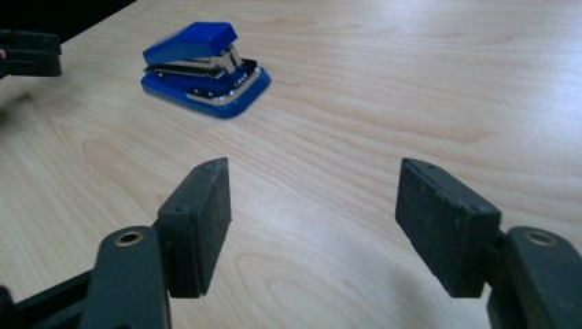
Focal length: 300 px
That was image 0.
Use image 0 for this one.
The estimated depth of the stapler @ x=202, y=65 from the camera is 231mm.
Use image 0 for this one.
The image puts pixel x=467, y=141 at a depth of 160mm.
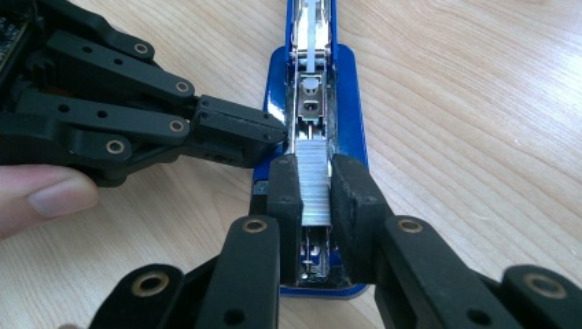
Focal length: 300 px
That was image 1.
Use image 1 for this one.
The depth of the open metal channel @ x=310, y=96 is 134mm.
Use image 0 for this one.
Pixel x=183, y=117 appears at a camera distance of 247mm.
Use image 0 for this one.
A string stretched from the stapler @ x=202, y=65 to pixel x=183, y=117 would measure 46mm.
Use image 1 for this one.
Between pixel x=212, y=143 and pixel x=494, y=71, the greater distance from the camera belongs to pixel x=494, y=71.
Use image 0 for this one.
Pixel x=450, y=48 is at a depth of 217mm.
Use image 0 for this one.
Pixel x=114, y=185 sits 211mm from the camera.
